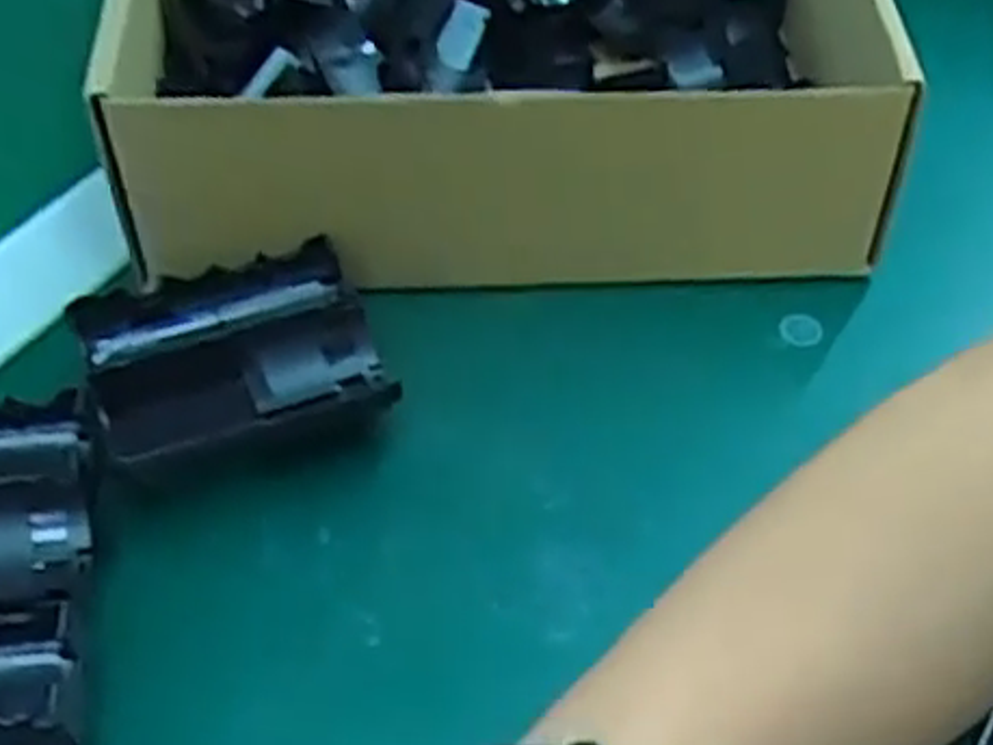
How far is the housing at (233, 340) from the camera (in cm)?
37.6
